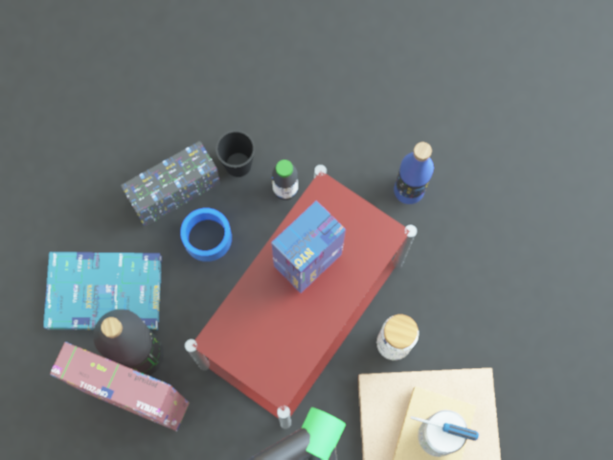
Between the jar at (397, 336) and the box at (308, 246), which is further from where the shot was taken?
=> jar
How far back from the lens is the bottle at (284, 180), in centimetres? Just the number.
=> 190
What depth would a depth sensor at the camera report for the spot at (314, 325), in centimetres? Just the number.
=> 168
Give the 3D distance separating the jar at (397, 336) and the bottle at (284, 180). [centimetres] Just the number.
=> 36
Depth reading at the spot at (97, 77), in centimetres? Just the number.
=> 207
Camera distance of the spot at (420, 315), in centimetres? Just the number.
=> 194
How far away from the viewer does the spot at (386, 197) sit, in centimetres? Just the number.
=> 200
